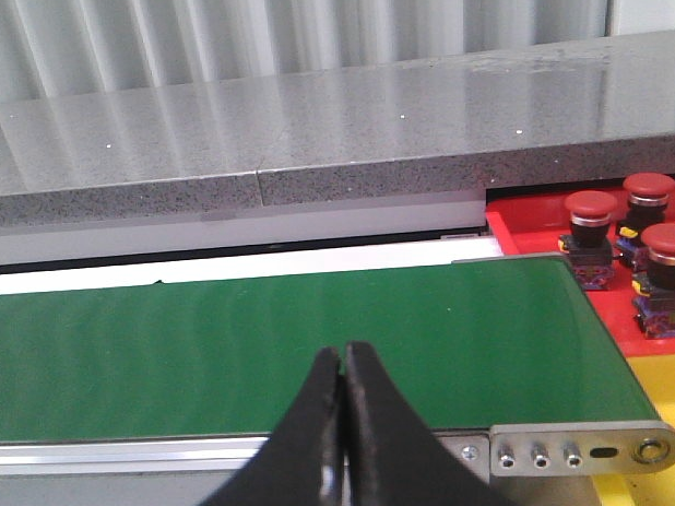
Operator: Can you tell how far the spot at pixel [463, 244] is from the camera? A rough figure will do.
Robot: 55cm
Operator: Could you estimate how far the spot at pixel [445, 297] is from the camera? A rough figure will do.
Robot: 34cm
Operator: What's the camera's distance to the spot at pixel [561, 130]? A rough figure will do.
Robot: 53cm
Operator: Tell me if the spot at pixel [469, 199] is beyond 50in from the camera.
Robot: nope
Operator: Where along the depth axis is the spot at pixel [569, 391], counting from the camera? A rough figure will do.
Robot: 26cm
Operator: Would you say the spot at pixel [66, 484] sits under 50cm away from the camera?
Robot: yep
